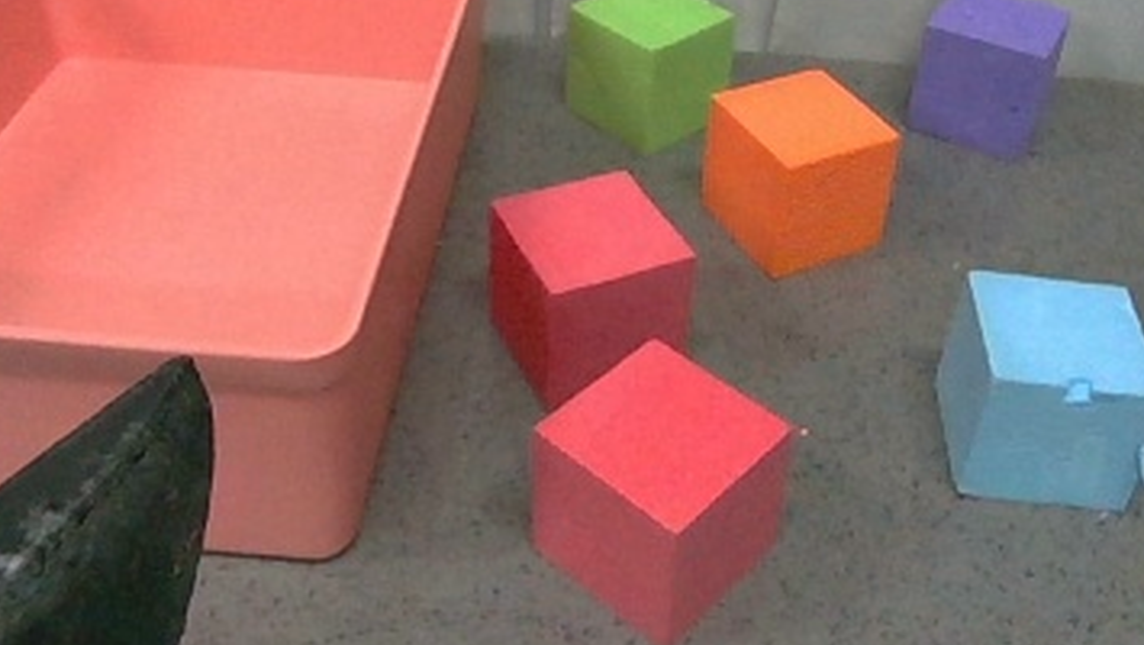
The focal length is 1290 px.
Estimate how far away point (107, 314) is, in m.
0.518
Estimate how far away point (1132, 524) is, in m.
0.457
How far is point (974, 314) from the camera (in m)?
0.462
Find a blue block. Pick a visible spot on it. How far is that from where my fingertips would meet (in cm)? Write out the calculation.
Where the fingertips would meet: at (750, 407), depth ≈ 10.2 cm
Blue block: at (1048, 372), depth ≈ 43.4 cm
Forward = object depth − fingertip depth = 43.4 − 10.2 = 33.2 cm
Right of the fingertips ≈ 13.5 cm
Down from the fingertips ≈ 4.9 cm
Distance = √(forward² + right² + down²) = √(33.2² + 13.5² + 4.9²) = 36.2 cm
